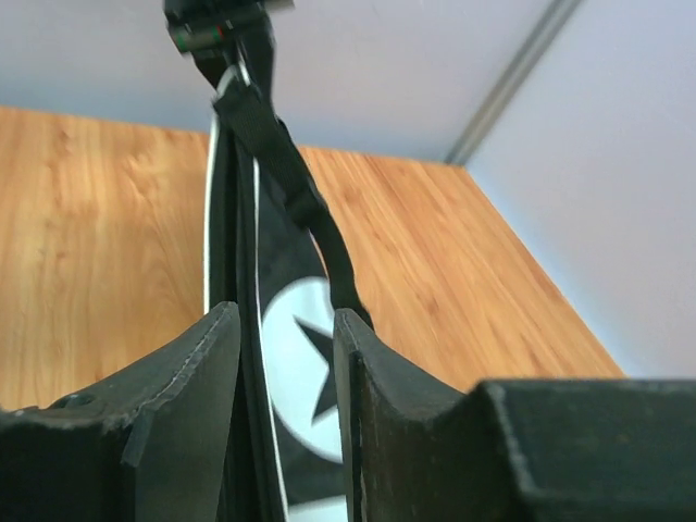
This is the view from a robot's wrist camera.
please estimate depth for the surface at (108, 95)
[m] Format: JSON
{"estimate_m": 0.532}
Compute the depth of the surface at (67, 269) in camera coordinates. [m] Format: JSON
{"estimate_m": 0.371}
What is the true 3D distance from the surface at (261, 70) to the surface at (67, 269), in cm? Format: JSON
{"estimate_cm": 23.3}
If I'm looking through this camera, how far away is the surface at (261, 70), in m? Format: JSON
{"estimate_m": 0.303}
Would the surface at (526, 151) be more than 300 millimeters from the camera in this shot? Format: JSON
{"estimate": true}
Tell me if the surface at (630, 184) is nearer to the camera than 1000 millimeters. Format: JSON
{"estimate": true}
